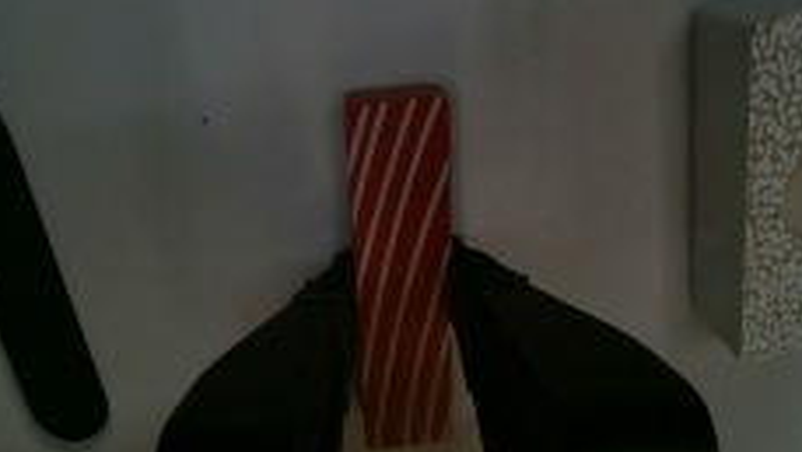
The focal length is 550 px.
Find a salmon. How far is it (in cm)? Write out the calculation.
Location: (404, 261)
Endpoints: (358, 266), (446, 266)
Size in pixels = 446 - 358 = 88 px
Real size ≈ 2.0 cm
Depth = focal length · real size / size in pixels = 550 · 2.0 / 88 = 12.5 cm
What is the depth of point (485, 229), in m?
0.144
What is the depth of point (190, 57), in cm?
12.7
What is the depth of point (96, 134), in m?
0.130
